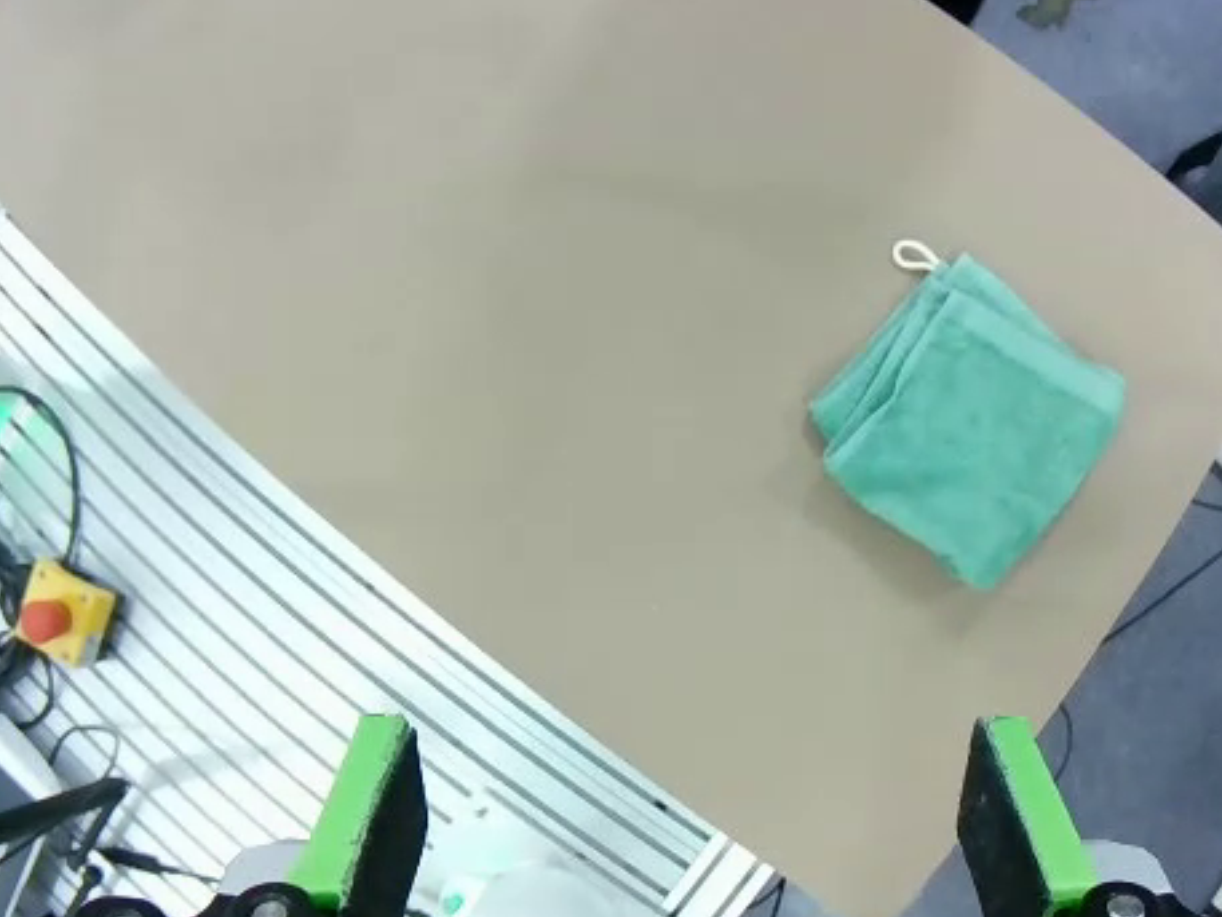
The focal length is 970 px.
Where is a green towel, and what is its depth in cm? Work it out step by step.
Position in the image: (966, 418)
Endpoints: (869, 343), (1065, 501)
Size in pixels = sqrt((1065 - 869)^2 + (501 - 343)^2) = 252 px
Physical size: about 17.3 cm
Depth = focal length * physical size / size in pixels = 970 * 17.3 / 252 = 66.6 cm
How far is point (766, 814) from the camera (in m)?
0.634
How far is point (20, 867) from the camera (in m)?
0.681
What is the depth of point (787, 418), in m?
0.664
